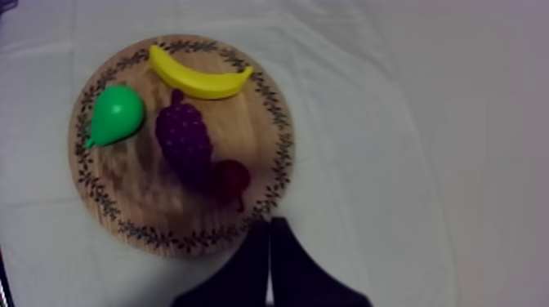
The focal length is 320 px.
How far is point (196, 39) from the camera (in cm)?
42.3
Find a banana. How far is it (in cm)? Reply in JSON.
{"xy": [203, 86], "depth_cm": 38.8}
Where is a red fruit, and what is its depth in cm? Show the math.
Pixel: (229, 177)
Opposite edges: (210, 179), (246, 187)
Size in the image = sqrt((246 - 210)^2 + (187 - 179)^2) = 37 px
Actual size ≈ 4.5 cm
Depth = focal length * actual size / size in the image = 320 * 4.5 / 37 = 38.9 cm
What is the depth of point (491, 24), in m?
0.37
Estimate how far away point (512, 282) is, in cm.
37.3
